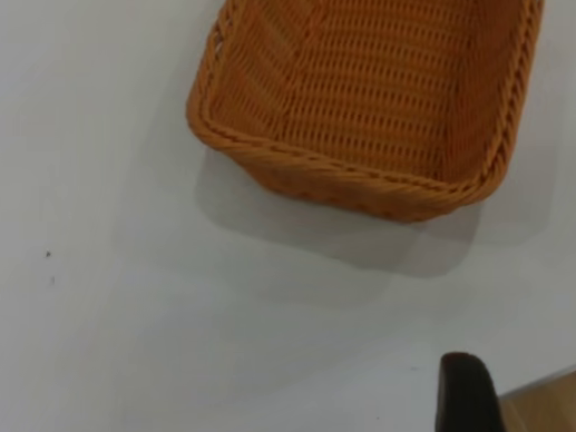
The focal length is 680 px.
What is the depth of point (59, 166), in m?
0.51
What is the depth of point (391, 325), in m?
0.45
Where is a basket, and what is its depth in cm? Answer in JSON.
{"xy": [369, 82], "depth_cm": 52.7}
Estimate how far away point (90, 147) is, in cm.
51.6
